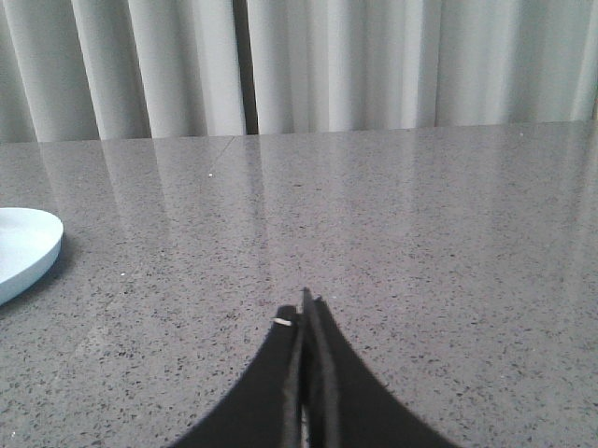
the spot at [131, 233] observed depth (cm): 40.7
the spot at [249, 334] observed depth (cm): 26.8
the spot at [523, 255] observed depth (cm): 33.5
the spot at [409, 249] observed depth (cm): 35.2
